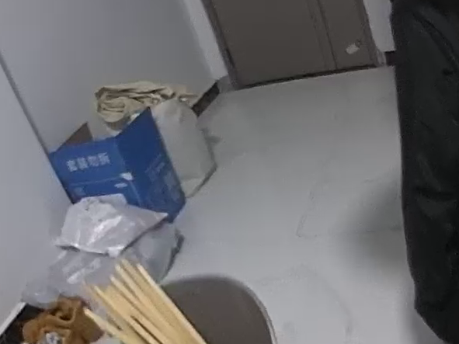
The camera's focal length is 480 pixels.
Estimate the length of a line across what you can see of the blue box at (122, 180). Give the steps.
True size ≈ 34.4 cm
Opposite edges: (74, 201), (169, 160)
Apparent size = √((169 - 74)² + (201 - 160)²) = 103 px
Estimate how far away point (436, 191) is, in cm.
41.5
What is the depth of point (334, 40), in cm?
233.7
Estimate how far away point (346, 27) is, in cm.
226.1
